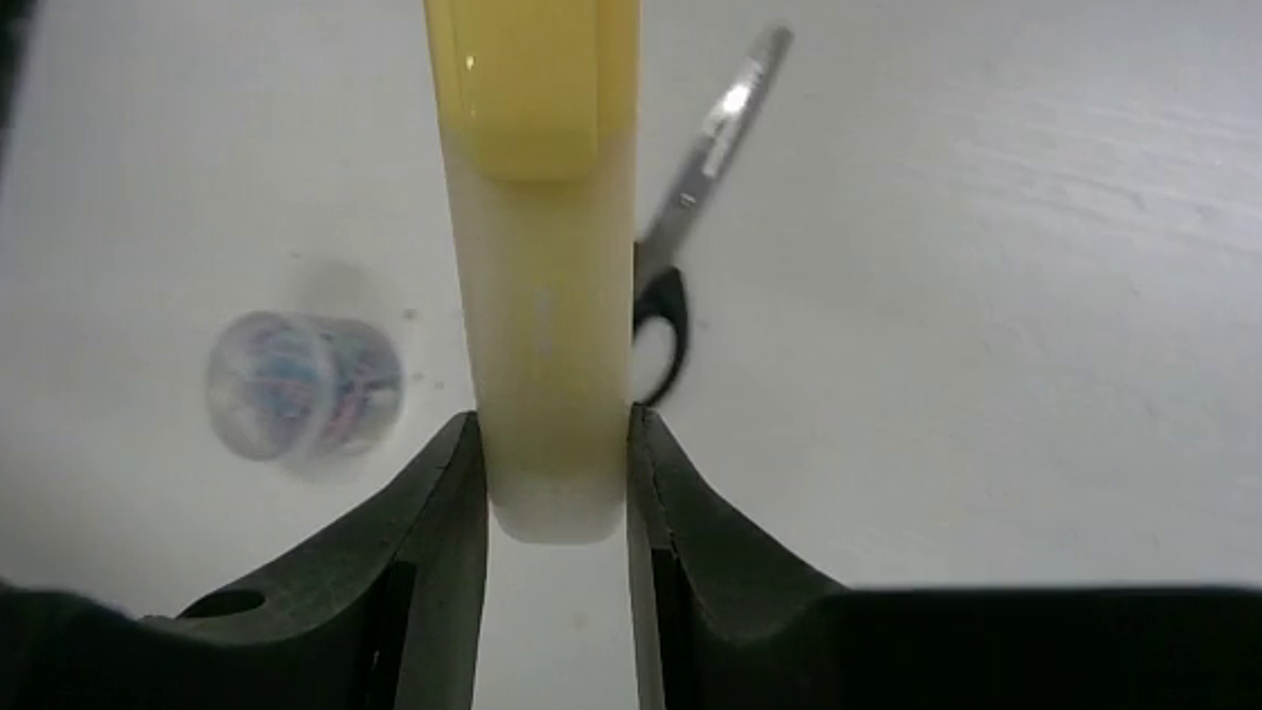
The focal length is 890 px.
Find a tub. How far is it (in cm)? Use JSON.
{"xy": [303, 384], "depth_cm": 34.7}
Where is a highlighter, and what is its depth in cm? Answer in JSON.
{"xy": [537, 107], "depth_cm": 9.5}
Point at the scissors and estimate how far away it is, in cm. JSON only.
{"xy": [717, 147], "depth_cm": 33.0}
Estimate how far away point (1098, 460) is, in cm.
27.5
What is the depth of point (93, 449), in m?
0.45
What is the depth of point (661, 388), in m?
0.33
